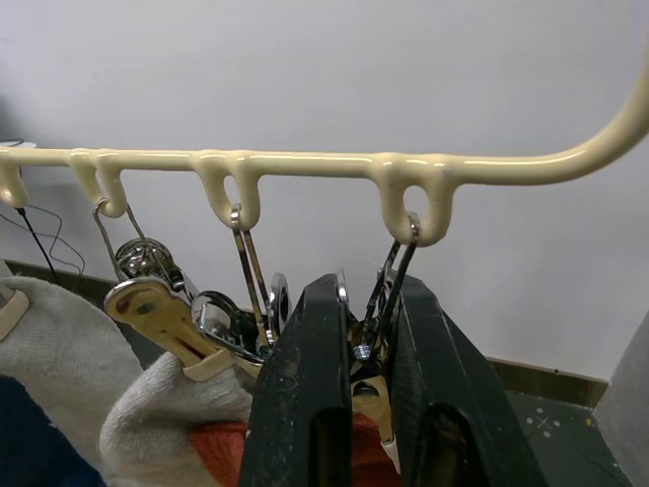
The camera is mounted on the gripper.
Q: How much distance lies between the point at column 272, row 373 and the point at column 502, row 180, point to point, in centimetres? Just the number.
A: 5.3
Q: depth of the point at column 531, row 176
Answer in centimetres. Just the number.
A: 6.9
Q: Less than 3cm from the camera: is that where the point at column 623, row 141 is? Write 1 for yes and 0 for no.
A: 0
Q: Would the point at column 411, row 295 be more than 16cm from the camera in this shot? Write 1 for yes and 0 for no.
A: 0
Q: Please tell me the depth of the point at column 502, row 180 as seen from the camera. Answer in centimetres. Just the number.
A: 7.1
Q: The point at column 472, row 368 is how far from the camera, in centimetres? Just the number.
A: 6.6
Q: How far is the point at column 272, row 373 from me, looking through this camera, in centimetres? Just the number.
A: 6.6
